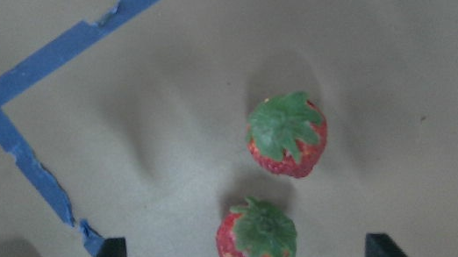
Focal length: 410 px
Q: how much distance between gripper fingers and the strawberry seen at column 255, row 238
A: Distance from the claw tips to the strawberry seen at column 255, row 238 is estimated at 0.6 cm.
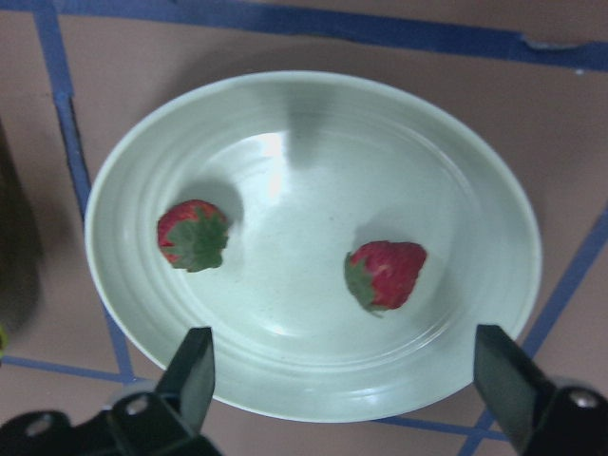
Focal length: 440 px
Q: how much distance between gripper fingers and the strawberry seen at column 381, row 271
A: Distance from the claw tips to the strawberry seen at column 381, row 271 is estimated at 4.2 cm.
